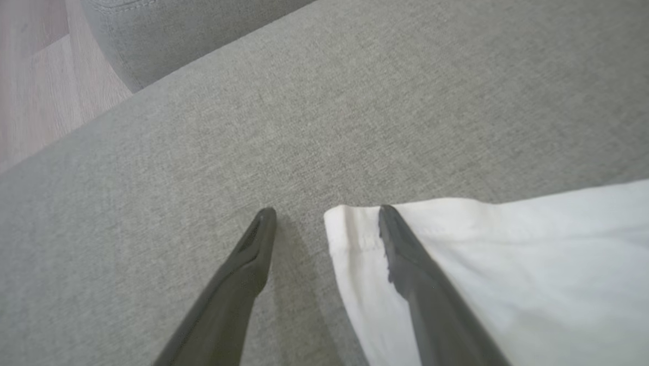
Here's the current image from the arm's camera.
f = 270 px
[request] Verify: the point at <512, 279> has smaller depth from the camera than the point at <291, 219>.
[reply] yes
[request] Verify: the white sleeve at <522, 256> has smaller depth from the camera than the point at <481, 103>.
[reply] yes
[request] Verify: the point at <35, 197> has smaller depth from the camera than the point at <132, 33>.
[reply] yes
